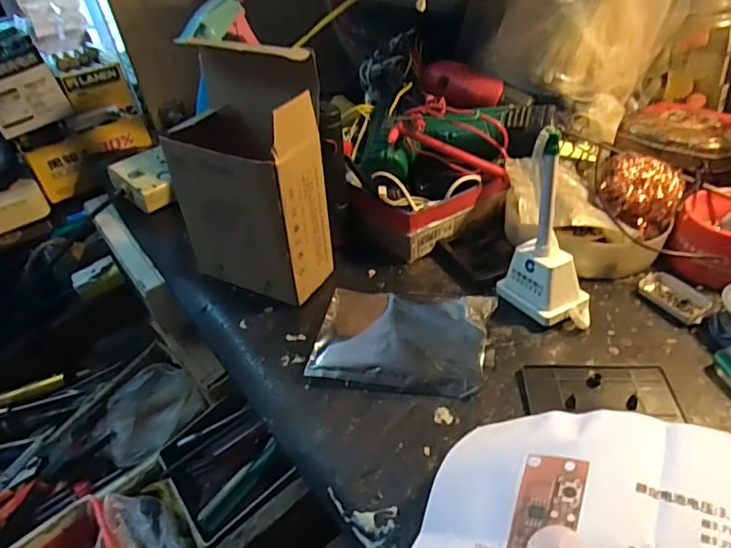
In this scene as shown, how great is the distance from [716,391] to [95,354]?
587 mm

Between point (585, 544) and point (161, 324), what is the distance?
418 mm

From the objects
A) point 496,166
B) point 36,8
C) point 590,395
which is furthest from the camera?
point 36,8

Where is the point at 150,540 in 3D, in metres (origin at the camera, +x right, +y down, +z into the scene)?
(-0.170, 0.211, 0.415)

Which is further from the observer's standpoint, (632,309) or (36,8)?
(36,8)

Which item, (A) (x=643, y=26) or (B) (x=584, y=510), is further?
(A) (x=643, y=26)

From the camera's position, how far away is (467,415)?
0.34 m

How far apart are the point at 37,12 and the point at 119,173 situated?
2.06 metres

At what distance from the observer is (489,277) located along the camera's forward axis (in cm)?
42.8

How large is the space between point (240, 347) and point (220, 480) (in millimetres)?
113

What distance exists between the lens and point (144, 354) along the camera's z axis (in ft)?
1.89

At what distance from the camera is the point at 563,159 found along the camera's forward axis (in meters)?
0.49

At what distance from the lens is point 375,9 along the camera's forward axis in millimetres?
656

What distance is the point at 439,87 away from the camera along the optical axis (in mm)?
530

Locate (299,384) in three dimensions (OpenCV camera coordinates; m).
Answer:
(-0.048, 0.080, 0.377)

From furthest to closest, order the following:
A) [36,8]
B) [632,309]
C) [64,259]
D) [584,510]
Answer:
[36,8]
[64,259]
[632,309]
[584,510]

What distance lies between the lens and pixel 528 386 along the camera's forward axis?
1.145 feet

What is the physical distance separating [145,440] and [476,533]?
0.37m

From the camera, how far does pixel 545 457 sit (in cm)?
24.9

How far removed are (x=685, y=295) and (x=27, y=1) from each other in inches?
99.16

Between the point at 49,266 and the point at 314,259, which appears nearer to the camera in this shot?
the point at 314,259

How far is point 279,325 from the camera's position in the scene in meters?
0.43

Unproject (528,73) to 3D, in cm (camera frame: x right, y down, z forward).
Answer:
(16.1, -19.8, 51.7)
